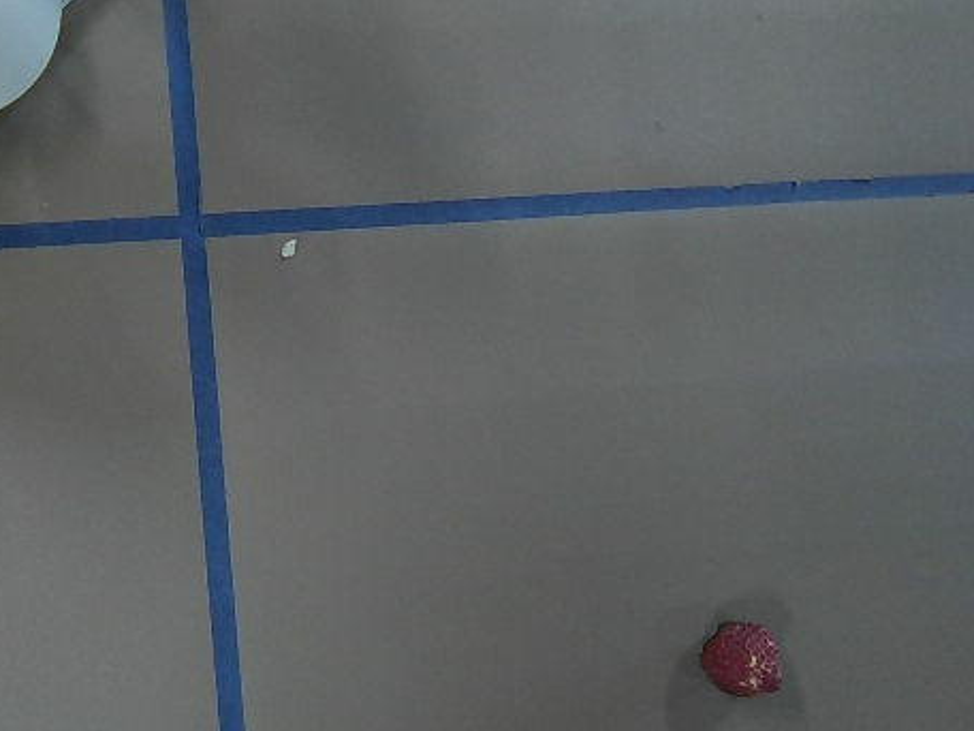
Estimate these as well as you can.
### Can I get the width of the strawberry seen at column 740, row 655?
3.0 centimetres

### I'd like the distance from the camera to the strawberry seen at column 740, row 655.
39.7 centimetres

